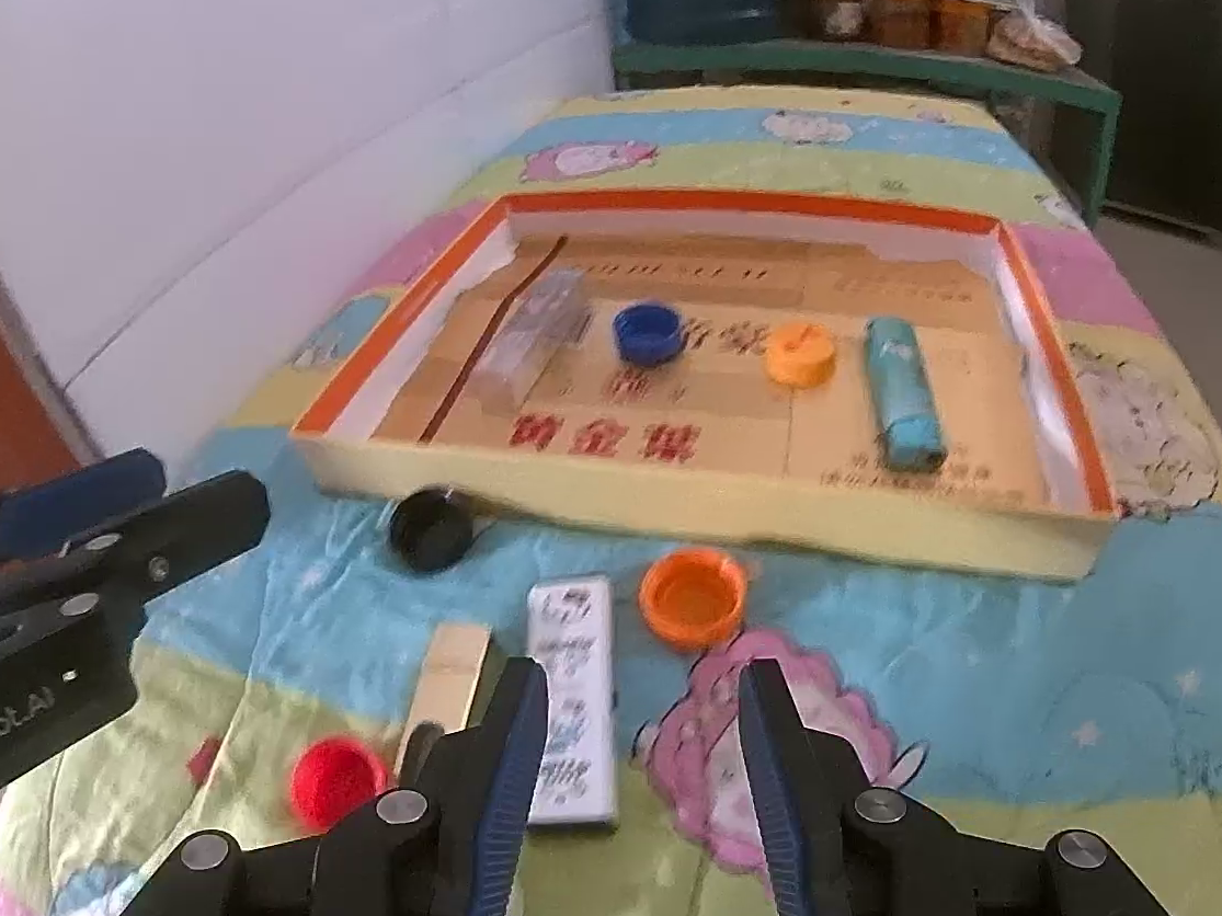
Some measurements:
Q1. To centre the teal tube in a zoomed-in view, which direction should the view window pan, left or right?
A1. right

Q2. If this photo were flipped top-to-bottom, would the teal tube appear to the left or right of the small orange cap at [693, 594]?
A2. right

